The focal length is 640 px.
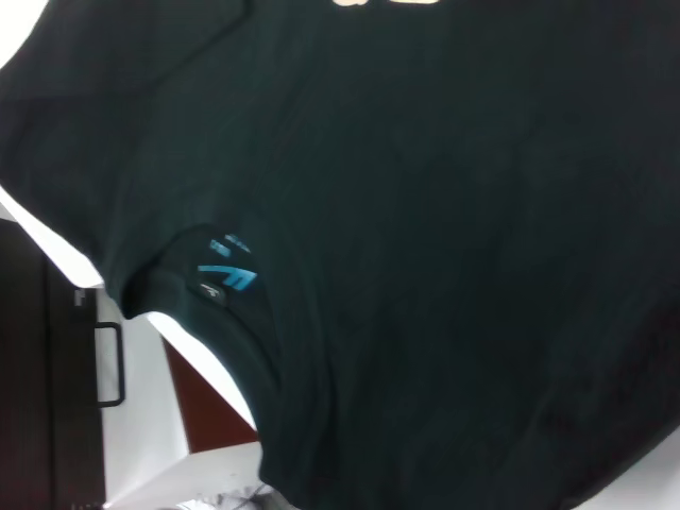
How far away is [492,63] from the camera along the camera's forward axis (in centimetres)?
23.1

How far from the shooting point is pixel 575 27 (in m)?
0.21

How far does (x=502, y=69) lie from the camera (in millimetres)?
229

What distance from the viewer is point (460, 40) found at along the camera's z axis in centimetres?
23.8

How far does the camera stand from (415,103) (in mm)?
248

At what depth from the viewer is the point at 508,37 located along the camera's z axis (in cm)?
22.7

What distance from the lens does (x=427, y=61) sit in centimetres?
24.6

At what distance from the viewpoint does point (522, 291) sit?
0.22 m
